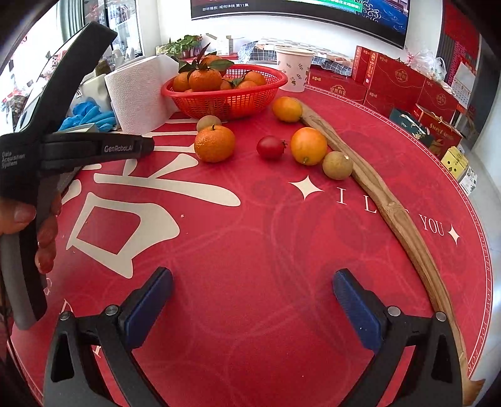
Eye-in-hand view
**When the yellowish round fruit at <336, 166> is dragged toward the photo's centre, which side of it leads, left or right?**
Left.

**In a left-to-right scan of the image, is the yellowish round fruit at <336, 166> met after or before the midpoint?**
After.

